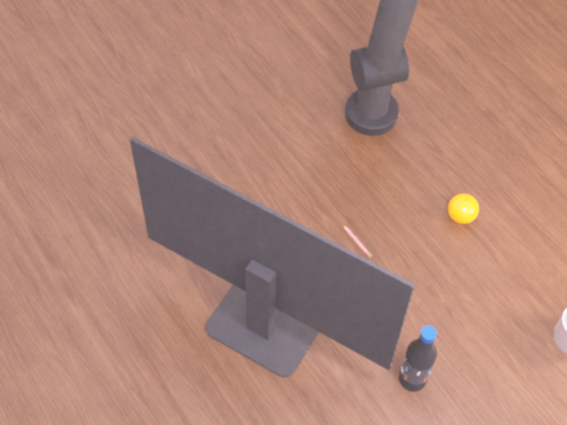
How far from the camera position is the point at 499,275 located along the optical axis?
7.271 ft

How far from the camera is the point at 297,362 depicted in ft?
6.84

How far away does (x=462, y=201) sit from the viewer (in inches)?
88.31

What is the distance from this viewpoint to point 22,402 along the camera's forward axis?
2.04 m

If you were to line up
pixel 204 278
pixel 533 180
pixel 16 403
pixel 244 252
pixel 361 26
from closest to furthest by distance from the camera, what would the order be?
pixel 244 252, pixel 16 403, pixel 204 278, pixel 533 180, pixel 361 26

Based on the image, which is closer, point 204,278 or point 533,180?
point 204,278

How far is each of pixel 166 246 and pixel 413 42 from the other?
0.92 meters

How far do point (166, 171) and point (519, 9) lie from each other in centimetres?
127.8

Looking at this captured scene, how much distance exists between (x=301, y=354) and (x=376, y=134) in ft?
2.01

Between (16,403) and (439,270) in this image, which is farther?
(439,270)

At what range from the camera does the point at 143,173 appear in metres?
1.88

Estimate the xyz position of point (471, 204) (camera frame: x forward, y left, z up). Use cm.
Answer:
(224.1, -42.9, 1.7)

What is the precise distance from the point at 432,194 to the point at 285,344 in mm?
527

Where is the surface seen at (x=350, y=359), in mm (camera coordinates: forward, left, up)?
(2102, -143, -314)

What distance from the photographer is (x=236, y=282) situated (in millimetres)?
2030

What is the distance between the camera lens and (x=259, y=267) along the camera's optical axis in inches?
74.63

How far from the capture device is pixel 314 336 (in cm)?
211.7
